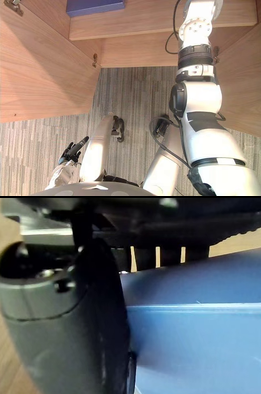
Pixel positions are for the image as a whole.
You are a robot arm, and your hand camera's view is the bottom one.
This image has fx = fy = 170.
Prompt: So how far away from us is the folder at (230,335) in this picture? A rough figure will do.
Response: 56mm.

Prompt: Depth of pixel (126,305) from the viewer? A rough figure will do.
Response: 77mm.

Prompt: How much distance separates the camera from pixel (237,365)? A rough figure will do.
Response: 61mm.

Prompt: Are the camera and pixel (131,324) more than 100mm apart? Write 1 for yes and 0 for no.
Response: 0

Prompt: Please report the distance between the lens and pixel (39,286). A rough figure will do.
Response: 44mm.

Prompt: What's the camera depth reading for pixel (113,354)? A rough figure will do.
Response: 67mm.

Prompt: Tell me how far into the scene pixel (197,288) sits, measured from the camera. A rough figure will do.
Response: 63mm.

Prompt: Checking: how far is pixel (253,386) from my camera right now? A rough figure will do.
Response: 63mm.

